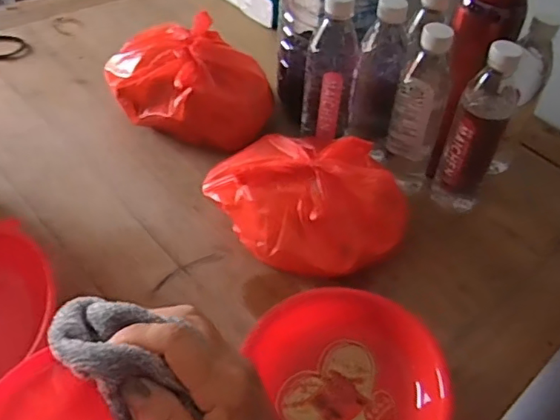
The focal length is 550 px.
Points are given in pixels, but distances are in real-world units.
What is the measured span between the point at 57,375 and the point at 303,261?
0.338 m

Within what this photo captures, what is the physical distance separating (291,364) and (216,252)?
16.5cm

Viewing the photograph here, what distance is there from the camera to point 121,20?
93.5 cm

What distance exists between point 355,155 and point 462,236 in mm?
168

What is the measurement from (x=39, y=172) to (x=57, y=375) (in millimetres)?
476

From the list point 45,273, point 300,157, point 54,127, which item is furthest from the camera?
point 54,127

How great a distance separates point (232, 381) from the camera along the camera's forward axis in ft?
0.956

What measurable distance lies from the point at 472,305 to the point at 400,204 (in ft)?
0.452

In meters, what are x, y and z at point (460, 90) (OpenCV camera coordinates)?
(0.205, -0.136, 0.609)

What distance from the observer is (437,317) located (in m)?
0.591

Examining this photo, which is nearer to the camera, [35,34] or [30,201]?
[30,201]

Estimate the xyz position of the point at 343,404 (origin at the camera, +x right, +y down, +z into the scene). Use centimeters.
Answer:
(6.0, 17.9, 51.3)

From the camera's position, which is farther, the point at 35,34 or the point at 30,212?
the point at 35,34

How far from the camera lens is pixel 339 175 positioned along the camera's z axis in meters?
0.587

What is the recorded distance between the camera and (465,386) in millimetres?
544

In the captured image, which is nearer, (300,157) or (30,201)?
(300,157)

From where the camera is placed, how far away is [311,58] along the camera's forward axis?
658 mm

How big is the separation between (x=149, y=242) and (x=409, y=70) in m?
0.347

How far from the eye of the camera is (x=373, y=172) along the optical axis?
1.925 feet

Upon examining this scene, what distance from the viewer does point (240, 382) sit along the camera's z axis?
293mm

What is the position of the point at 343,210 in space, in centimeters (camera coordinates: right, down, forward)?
(6.8, 0.1, 58.4)

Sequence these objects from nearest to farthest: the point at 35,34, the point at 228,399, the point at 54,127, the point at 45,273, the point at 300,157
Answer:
the point at 228,399 < the point at 45,273 < the point at 300,157 < the point at 54,127 < the point at 35,34

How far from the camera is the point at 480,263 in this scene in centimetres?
62.8
